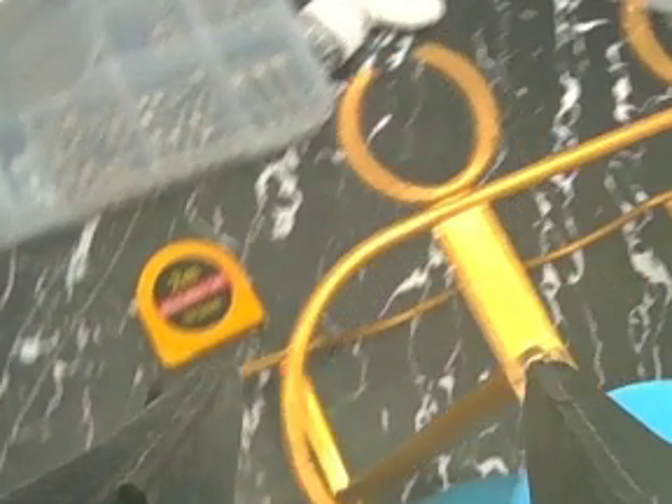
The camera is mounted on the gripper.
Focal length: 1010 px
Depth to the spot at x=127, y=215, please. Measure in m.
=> About 0.55 m from the camera.
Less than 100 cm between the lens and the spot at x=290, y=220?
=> Yes
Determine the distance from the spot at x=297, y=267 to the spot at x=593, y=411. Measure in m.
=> About 0.44 m, straight-line.
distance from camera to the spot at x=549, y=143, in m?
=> Roughly 0.60 m.
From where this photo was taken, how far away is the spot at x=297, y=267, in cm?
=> About 55 cm from the camera.
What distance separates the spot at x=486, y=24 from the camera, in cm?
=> Maybe 62 cm.
